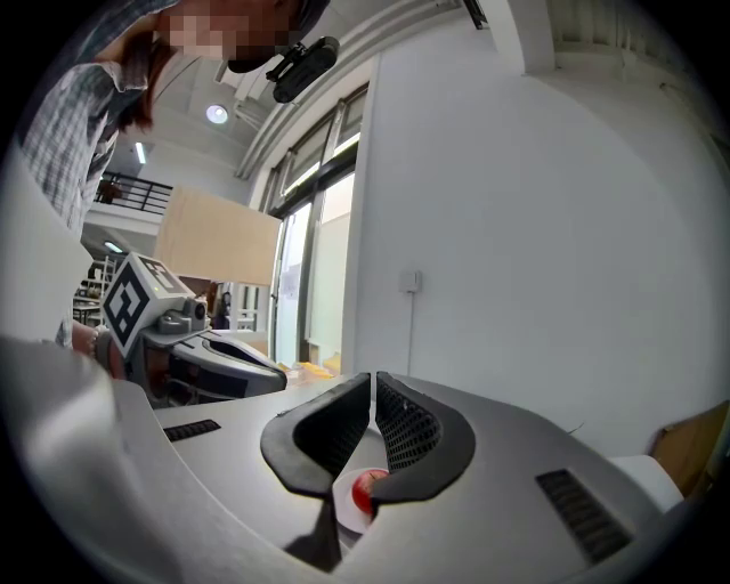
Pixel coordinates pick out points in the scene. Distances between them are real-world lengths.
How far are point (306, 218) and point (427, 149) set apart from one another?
5.740 ft

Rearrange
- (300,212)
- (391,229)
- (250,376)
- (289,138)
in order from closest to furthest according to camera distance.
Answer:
(250,376) → (391,229) → (300,212) → (289,138)

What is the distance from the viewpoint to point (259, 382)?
0.12 m

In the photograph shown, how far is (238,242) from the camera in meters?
1.19

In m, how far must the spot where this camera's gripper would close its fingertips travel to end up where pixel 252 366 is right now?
0.10

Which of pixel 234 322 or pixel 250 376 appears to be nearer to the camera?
pixel 250 376

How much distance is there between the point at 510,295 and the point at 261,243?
174.7 centimetres

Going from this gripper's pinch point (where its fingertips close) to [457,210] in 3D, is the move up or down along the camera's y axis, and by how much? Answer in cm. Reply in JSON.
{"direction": "up", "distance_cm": 36.0}

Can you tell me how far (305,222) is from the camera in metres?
2.02

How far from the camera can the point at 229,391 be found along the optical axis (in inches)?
4.14

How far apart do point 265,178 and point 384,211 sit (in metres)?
4.61

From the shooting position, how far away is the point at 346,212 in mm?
1538

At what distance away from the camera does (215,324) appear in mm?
2752

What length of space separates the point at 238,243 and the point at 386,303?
51.74 inches

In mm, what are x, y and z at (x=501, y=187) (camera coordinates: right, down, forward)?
(475, -375, 486)

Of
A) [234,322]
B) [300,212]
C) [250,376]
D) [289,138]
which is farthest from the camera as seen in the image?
[289,138]

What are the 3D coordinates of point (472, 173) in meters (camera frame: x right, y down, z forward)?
(0.405, -0.464, 0.552)

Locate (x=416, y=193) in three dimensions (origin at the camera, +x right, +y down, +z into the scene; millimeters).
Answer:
(206, -437, 705)

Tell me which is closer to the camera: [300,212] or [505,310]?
[505,310]

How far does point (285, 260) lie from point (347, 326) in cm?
184.7

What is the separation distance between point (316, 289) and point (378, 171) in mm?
1202

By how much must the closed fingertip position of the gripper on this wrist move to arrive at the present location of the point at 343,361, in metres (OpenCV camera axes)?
(-0.133, 0.310, 0.732)

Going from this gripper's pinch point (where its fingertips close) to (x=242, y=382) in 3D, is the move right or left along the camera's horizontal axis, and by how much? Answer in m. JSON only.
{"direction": "left", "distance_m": 0.098}

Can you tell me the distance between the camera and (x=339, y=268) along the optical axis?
1.49 m

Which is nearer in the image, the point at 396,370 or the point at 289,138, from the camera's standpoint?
the point at 396,370

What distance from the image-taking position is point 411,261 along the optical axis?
69.5 cm

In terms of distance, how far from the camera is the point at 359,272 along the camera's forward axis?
859 millimetres
